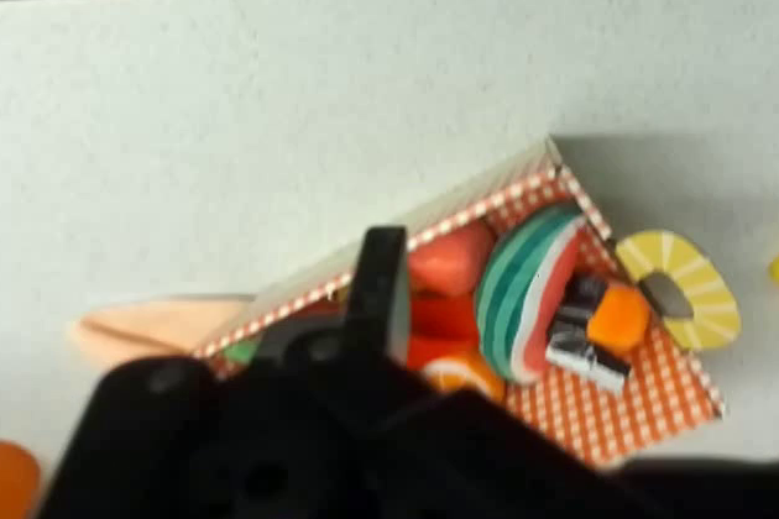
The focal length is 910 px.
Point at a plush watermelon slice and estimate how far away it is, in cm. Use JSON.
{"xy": [516, 297], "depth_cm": 53.0}
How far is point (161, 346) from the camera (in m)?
0.625
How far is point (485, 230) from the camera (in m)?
0.543
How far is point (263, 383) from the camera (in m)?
0.115
